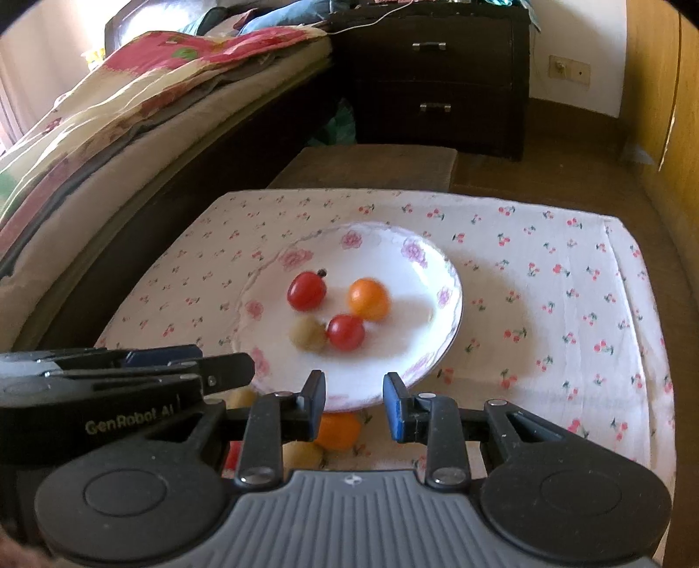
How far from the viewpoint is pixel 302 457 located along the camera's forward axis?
0.629 ft

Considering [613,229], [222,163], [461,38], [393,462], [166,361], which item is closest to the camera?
[166,361]

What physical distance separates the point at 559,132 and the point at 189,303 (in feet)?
4.435

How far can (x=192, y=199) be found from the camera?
1.516 ft

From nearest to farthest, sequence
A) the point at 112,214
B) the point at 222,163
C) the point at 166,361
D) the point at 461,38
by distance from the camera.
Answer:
the point at 166,361
the point at 112,214
the point at 222,163
the point at 461,38

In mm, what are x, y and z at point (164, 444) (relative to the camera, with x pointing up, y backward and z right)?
(-32, -61, -43)

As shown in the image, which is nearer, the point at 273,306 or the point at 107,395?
the point at 107,395

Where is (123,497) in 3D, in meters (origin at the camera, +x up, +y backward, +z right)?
(-0.036, -0.041, -0.042)

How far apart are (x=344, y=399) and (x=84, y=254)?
0.383m

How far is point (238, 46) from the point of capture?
18.81 inches

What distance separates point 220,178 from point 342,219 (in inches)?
11.38

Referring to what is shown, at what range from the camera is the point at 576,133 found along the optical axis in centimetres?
92.6

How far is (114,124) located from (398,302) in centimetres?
45.9

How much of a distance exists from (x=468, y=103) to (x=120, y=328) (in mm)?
968

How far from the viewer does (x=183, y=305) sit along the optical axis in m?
0.325

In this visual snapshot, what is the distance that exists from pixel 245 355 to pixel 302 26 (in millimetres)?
883

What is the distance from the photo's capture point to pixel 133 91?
1.271 feet

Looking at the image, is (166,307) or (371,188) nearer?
(166,307)

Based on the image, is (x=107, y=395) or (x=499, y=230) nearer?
(x=107, y=395)

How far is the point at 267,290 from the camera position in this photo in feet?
0.944

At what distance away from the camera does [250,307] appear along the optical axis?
273mm

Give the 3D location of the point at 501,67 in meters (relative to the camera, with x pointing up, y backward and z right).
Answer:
(0.637, -0.634, 0.400)

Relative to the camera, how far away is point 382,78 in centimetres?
78.6
